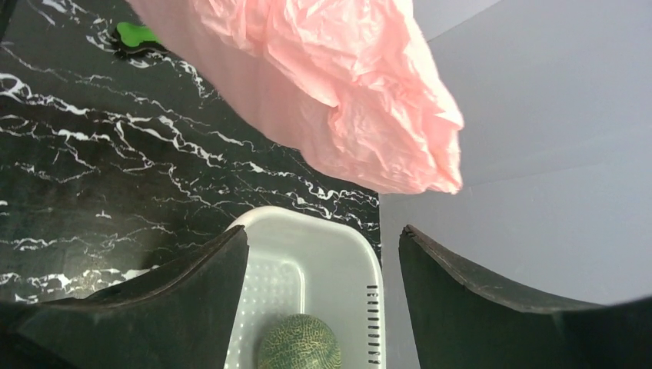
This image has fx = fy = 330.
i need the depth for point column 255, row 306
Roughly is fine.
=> approximately 0.52 m
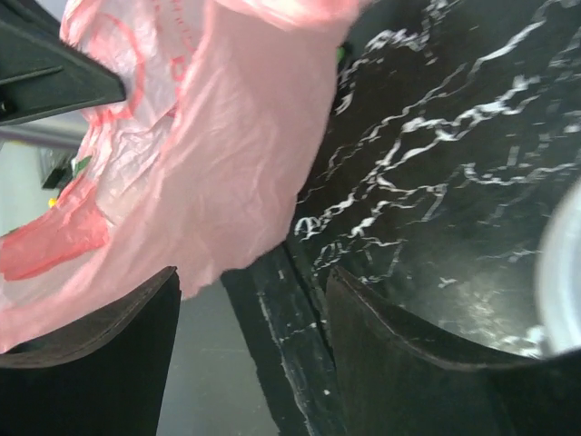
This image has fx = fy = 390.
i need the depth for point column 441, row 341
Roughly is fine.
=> approximately 0.08 m
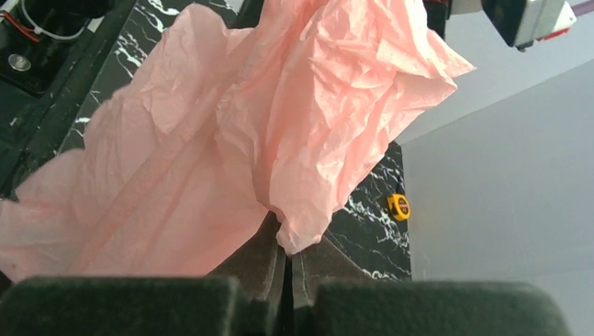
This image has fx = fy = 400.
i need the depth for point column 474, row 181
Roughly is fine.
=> approximately 0.85 m
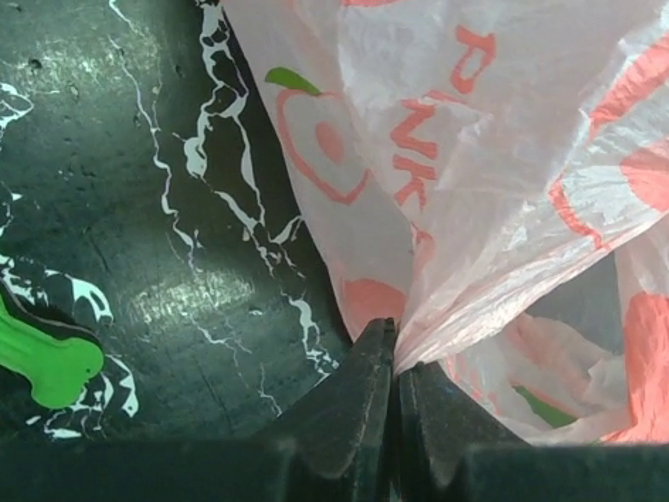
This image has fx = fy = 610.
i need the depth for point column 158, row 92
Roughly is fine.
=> approximately 0.32 m
